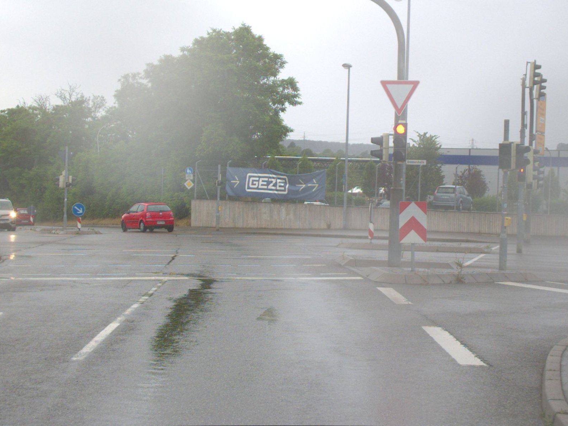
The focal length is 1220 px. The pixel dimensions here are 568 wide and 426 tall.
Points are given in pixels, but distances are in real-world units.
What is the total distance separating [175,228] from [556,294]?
3936cm

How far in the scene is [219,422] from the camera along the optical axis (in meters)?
8.11

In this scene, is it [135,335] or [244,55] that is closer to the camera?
[135,335]

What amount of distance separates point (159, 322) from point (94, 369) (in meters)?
4.13

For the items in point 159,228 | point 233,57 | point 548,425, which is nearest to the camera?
point 548,425

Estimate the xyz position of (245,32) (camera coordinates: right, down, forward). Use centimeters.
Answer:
(-212, -995, 6729)

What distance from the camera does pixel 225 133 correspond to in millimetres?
67460

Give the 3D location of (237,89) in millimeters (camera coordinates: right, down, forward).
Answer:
(-2590, -6859, 67932)

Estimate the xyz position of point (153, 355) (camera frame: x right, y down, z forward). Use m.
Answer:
(-1.23, 1.34, 11.51)

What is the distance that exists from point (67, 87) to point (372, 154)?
7.10 metres

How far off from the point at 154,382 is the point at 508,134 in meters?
13.2

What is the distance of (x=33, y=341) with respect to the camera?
12266 mm

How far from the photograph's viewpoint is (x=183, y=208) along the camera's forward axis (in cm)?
7254

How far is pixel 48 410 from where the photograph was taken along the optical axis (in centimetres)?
837

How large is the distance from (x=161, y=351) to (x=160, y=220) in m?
47.4

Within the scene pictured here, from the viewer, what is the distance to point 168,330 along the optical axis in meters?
13.5

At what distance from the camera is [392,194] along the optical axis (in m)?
22.0

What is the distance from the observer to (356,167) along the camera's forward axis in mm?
25705

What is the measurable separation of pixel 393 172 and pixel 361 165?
354 centimetres

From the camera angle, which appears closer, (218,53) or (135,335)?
(135,335)

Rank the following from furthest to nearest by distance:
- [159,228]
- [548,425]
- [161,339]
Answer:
[159,228]
[161,339]
[548,425]

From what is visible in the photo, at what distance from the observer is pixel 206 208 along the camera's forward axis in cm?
6621

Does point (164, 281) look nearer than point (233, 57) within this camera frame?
Yes
